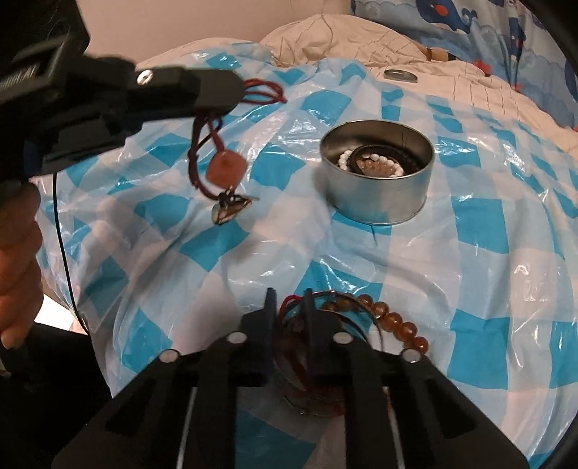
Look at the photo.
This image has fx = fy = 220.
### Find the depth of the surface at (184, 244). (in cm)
The depth is 17cm.

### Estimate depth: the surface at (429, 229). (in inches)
Estimated at 6in.

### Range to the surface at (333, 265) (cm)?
15cm or so.

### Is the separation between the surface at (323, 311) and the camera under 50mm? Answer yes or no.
No.

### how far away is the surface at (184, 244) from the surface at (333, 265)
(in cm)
~12cm

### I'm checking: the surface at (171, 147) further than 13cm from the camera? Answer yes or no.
Yes.

